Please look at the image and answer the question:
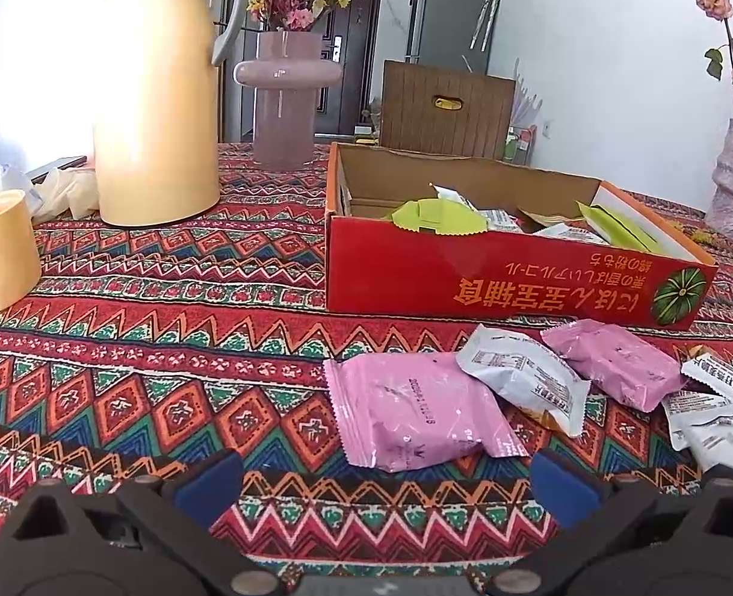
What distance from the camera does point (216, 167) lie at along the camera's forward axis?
0.463 meters

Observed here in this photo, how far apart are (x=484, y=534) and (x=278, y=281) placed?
0.233 meters

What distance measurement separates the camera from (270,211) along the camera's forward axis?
0.464 metres

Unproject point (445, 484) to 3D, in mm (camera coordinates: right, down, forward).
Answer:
(35, 84, 189)

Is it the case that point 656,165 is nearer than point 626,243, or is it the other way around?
point 626,243

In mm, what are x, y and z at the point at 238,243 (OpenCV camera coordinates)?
(-116, -50, 394)

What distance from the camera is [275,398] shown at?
0.748ft

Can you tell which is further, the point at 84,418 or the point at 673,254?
the point at 673,254

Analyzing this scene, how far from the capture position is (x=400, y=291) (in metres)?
0.296

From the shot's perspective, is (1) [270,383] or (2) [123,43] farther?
(2) [123,43]

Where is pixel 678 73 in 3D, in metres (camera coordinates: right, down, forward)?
(0.902, -0.699, 0.974)

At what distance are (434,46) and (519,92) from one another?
2.867 feet

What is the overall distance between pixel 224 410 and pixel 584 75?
6.289 ft

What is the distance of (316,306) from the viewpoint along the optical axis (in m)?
0.311

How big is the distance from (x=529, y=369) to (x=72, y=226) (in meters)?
0.471

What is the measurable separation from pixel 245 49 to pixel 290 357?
397.6cm

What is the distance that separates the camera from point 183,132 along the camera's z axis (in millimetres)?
393

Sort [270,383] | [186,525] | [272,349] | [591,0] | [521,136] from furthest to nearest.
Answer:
[521,136], [591,0], [272,349], [270,383], [186,525]

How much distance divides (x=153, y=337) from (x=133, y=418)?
72 millimetres

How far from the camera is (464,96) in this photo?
4.051 feet

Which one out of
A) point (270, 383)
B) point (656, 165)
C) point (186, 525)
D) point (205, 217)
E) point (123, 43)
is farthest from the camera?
point (656, 165)

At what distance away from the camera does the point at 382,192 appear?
0.489 meters

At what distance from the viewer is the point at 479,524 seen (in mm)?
171
